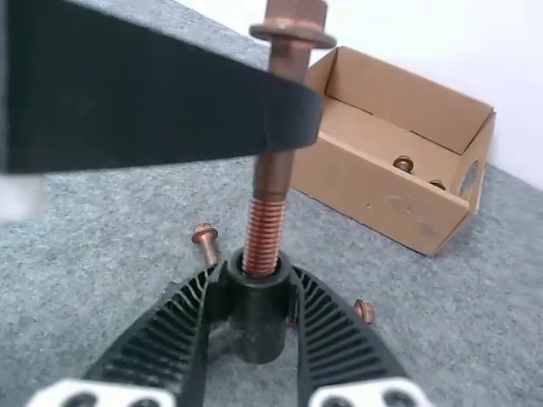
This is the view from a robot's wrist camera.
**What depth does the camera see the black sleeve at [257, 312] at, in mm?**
115 millimeters.

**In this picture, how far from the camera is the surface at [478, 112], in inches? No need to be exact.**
16 inches.

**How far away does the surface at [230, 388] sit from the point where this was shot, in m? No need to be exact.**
0.23 meters.

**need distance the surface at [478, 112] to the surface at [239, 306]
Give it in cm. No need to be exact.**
40 centimeters.

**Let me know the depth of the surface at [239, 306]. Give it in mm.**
115 millimeters.

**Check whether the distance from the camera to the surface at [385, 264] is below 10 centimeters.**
Nope.

